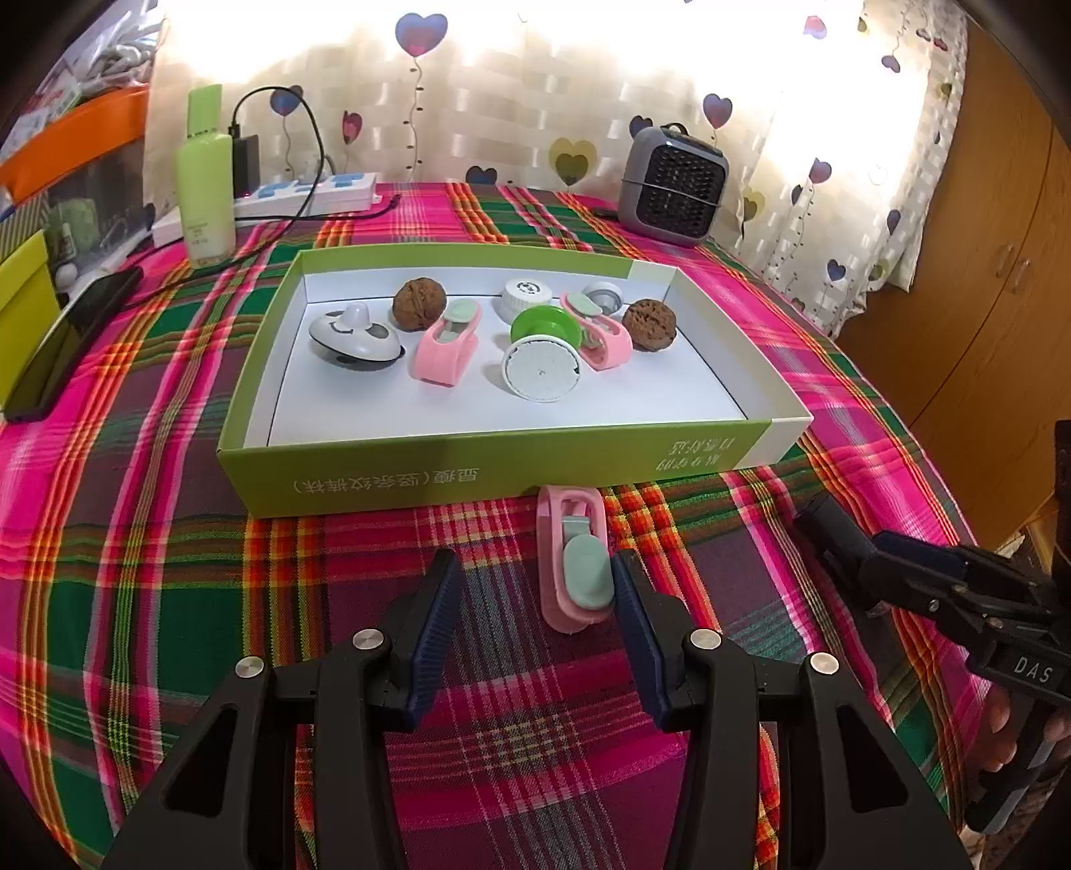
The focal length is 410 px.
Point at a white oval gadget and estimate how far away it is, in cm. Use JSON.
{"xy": [541, 367], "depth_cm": 16.7}
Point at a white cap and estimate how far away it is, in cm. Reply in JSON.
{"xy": [522, 294], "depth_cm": 20.8}
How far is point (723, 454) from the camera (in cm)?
16.3
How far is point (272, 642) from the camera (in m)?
0.10
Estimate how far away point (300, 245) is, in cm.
25.6
